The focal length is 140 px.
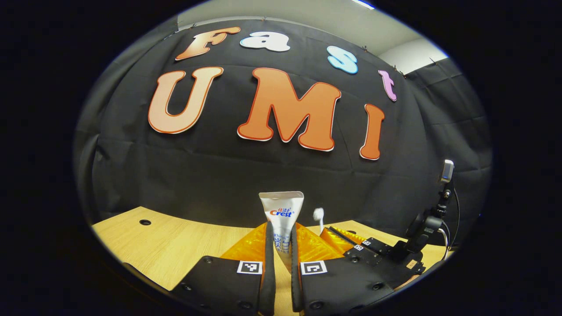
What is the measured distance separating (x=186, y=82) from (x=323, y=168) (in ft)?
2.254

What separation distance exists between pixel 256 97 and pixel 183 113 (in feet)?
0.894

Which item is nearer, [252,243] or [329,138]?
[252,243]

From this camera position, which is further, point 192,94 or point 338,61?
point 338,61

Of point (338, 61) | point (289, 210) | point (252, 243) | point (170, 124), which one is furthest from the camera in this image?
point (338, 61)

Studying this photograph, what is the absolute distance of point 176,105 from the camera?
0.366m

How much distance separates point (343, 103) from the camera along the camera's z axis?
21.44 inches

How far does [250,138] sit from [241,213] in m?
0.323

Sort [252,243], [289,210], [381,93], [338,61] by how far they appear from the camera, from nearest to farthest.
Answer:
[252,243], [289,210], [338,61], [381,93]

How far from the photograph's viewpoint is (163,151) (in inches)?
15.00

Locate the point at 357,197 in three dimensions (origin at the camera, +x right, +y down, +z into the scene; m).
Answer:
(0.392, 0.206, 0.628)

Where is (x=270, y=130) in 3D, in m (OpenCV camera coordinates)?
(-0.039, -0.126, 0.476)

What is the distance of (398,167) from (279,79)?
36.99 inches

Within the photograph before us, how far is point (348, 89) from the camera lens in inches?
21.51

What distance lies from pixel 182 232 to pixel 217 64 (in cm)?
73.2

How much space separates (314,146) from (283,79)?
0.328 metres

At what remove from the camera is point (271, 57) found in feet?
1.433

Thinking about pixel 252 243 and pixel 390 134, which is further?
pixel 390 134

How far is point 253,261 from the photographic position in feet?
0.213

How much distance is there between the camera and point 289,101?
479mm

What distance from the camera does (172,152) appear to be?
392 mm

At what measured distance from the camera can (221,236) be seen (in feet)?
1.326

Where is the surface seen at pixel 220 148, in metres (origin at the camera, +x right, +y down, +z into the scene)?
(-0.205, -0.053, 0.442)
